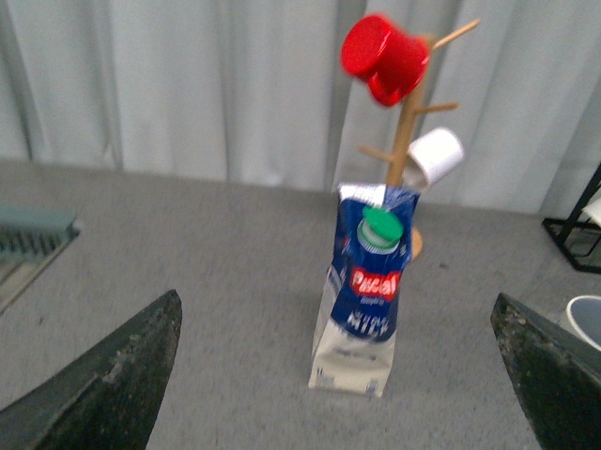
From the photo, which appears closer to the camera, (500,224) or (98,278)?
(98,278)

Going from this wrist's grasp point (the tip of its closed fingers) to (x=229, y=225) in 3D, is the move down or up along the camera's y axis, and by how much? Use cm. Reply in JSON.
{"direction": "up", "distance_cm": 3.0}

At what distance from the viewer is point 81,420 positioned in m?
0.060

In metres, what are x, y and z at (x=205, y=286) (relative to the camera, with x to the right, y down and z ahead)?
(-0.121, 0.071, 0.479)

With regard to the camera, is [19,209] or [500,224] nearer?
[19,209]

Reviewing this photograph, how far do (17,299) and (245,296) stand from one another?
0.880 ft

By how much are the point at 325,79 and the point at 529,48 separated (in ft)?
0.982

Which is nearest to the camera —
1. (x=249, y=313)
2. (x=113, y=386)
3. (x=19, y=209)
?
(x=113, y=386)

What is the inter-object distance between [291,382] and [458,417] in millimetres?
166

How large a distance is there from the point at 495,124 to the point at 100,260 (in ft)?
2.091

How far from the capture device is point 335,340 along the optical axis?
314 mm

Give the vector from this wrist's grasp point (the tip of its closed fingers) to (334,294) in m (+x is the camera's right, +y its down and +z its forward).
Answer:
(0.020, 0.032, 0.213)

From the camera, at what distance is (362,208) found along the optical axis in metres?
0.288

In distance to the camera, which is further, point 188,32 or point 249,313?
point 188,32

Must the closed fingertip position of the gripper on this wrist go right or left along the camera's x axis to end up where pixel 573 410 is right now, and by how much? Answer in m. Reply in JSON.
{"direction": "right", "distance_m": 0.046}

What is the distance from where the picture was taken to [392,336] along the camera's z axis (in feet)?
1.003

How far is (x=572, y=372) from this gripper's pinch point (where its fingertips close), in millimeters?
54

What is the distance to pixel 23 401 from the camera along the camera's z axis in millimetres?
61

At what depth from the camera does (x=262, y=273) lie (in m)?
0.508

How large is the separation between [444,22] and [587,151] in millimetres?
342

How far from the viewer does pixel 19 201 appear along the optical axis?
0.605 m

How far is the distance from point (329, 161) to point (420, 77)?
283 mm

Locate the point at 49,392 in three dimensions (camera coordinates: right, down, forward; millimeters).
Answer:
(-42, 27, 63)

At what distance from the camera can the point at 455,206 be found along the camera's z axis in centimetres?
69.5

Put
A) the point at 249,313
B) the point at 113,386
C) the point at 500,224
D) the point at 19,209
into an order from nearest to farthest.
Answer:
the point at 113,386
the point at 249,313
the point at 19,209
the point at 500,224

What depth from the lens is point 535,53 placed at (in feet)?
1.785

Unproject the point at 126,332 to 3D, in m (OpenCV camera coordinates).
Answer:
(-0.036, 0.021, 0.078)
